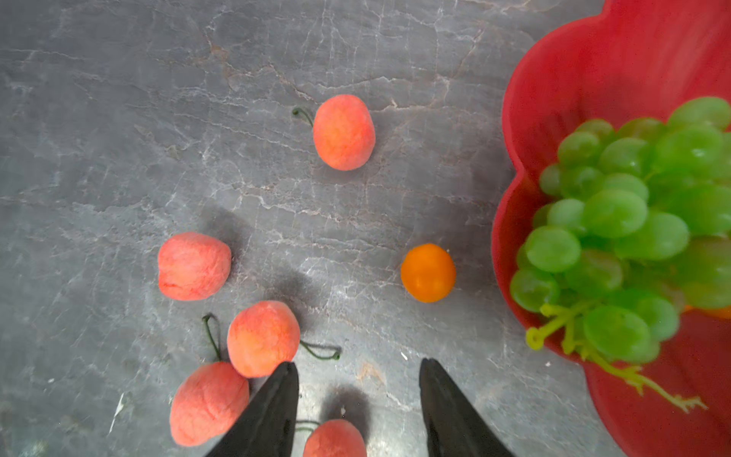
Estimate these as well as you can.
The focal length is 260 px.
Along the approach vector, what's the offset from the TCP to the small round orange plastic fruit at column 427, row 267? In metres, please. 0.06 m
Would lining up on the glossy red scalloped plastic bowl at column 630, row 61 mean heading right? yes
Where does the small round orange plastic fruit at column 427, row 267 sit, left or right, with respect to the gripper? right
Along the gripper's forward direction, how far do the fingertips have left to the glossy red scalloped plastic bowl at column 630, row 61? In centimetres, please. 12 cm
